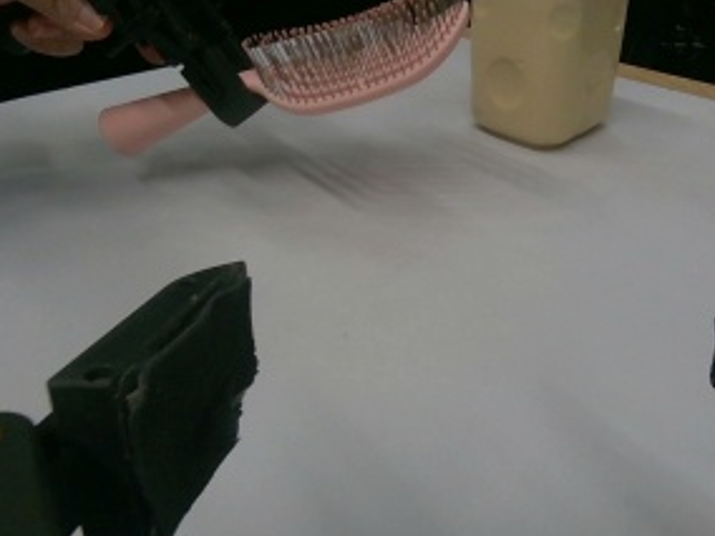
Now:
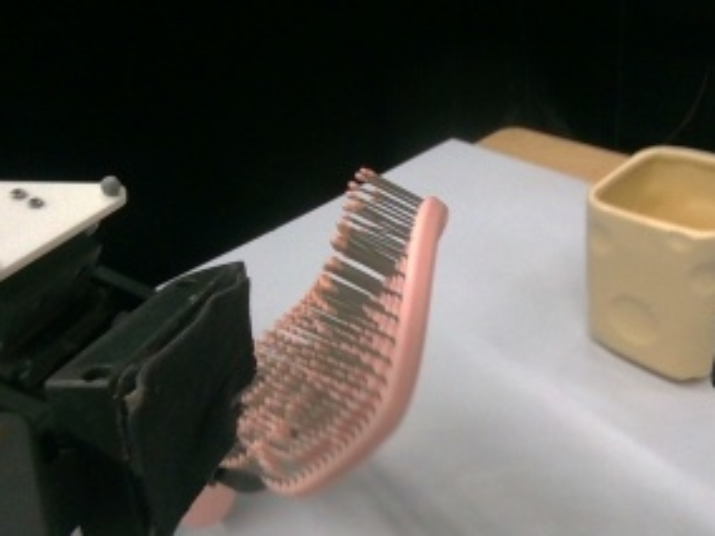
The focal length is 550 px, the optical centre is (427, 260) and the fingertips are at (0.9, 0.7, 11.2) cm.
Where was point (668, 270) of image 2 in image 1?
[532, 17]
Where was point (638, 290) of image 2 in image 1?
[508, 48]
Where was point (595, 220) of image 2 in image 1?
out of view
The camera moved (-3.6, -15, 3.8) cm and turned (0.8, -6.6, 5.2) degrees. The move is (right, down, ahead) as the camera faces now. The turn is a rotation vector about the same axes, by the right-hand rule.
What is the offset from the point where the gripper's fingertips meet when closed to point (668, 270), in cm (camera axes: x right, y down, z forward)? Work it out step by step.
Match in image 1: (532, 17)
Lens distortion: small
Without the rotation = (532, 17) rotated by (-0.8, 6.6, -5.2) degrees = (576, 8)
Disparity in y = 8 − 270 = -262 px
Pixels from centre = 8 − 260 = -252 px
Depth = (focal length × move down − pixels from centre × move ahead) ÷ disparity = (550 × (-15) − (-252) × 3.8) ÷ (-262) = (-8250 − (-957.6)) ÷ (-262) = -7292.4 ÷ (-262) = 27.8 cm
Right of the camera = (x − centre x) × depth ÷ focal length = (668 − 427) × 27.8 ÷ 550 = 12.2 cm
Down from the camera = (y − centre y) × depth ÷ focal length = (270 − 260) × 27.8 ÷ 550 = 0.5 cm
Offset = (right, down, depth) − fingertips = (12.2, 0.5, 27.8) − (0.9, 0.7, 11.2) = (11.3, -0.2, 16.6) cm
If I closed now, would that point be between the fingertips? no
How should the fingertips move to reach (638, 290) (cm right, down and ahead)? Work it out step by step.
Match in image 1: (508, 48)
Lens distortion: small
Without the rotation = (508, 48) rotated by (-0.8, 6.6, -5.2) degrees = (554, 43)
Disparity in y = 43 − 290 = -247 px
Pixels from centre = 43 − 260 = -217 px
Depth = (focal length × move down − pixels from centre × move ahead) ÷ disparity = (550 × (-15) − (-217) × 3.8) ÷ (-247) = (-8250 − (-824.6)) ÷ (-247) = -7425.4 ÷ (-247) = 30.1 cm
Right of the camera = (x − centre x) × depth ÷ focal length = (638 − 427) × 30.1 ÷ 550 = 11.5 cm
Down from the camera = (y − centre y) × depth ÷ focal length = (290 − 260) × 30.1 ÷ 550 = 1.6 cm
Offset = (right, down, depth) − fingertips = (11.5, 1.6, 30.1) − (0.9, 0.7, 11.2) = (10.6, 0.9, 18.9) cm
If I closed now, would that point be between the fingertips? no
